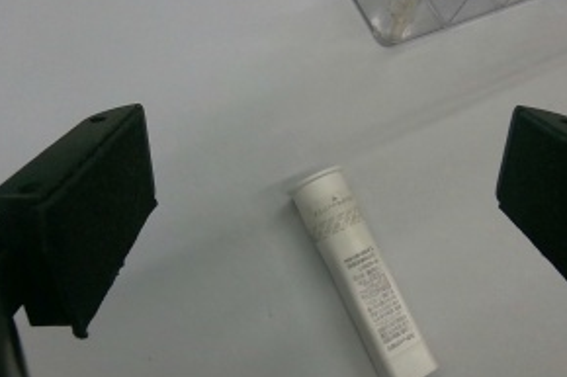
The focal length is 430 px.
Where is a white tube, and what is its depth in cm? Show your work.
Pixel: (362, 286)
Endpoints: (339, 290), (386, 267)
Apparent size = sqrt((386 - 339)^2 + (290 - 267)^2) = 52 px
True size ≈ 2.1 cm
Distance from the camera = focal length * true size / apparent size = 430 * 2.1 / 52 = 17.4 cm
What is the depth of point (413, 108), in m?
0.225
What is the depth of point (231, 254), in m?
0.186
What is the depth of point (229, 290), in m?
0.181
